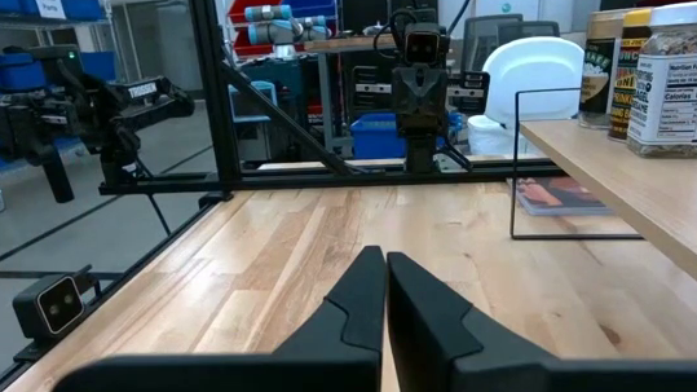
**Question:** I'm trying to figure out if the surface at column 127, row 194 or the surface at column 695, row 49 is closer to the camera. Which? Use a full sentence.
**Answer:** Of the surface at column 127, row 194 and the surface at column 695, row 49, the shallower in depth is the surface at column 695, row 49.

**Question:** What's the distance to the surface at column 89, row 340 from the camera position? Use a full sentence.
**Answer:** The camera sees the surface at column 89, row 340 at a depth of 39.6 centimeters.

**Question:** For this photo, is the surface at column 252, row 219 or the surface at column 356, row 298 closer to the camera? Use a full sentence.
**Answer:** Between the surface at column 252, row 219 and the surface at column 356, row 298, the one more in the foreground is the surface at column 356, row 298.

